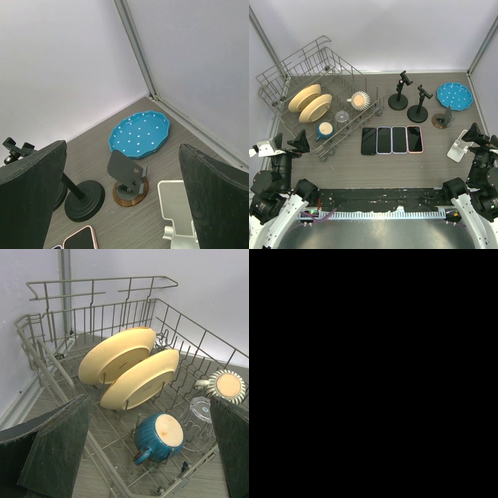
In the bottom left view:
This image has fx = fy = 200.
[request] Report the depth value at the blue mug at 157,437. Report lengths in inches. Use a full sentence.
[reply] The blue mug at 157,437 sits 13.4 in from the camera.
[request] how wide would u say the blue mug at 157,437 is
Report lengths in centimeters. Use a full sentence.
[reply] The breadth of the blue mug at 157,437 is about 8.8 cm.
